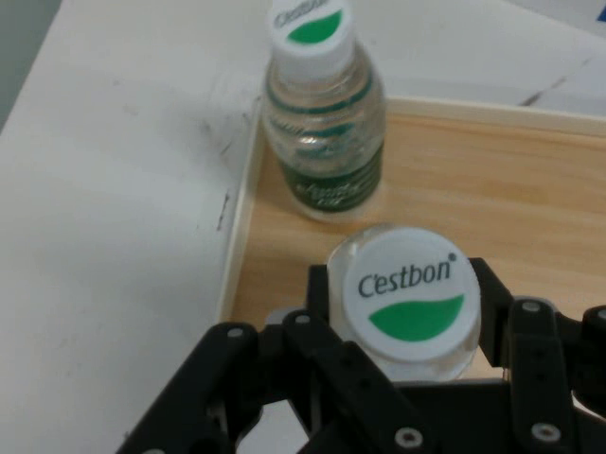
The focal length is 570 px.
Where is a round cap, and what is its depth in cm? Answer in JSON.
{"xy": [410, 292], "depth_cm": 16.8}
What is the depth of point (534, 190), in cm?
37.9
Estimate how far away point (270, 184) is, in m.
0.400
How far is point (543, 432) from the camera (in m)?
0.095
